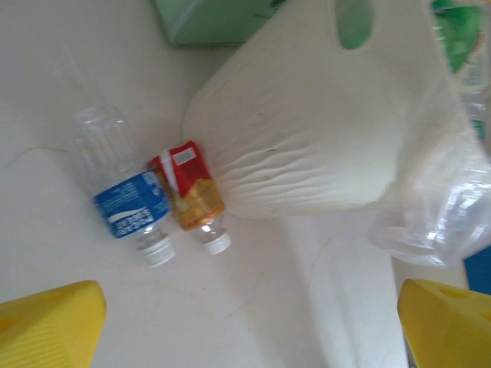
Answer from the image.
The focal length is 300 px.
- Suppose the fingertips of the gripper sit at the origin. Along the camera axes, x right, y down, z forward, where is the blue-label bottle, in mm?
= (-113, -24, 180)
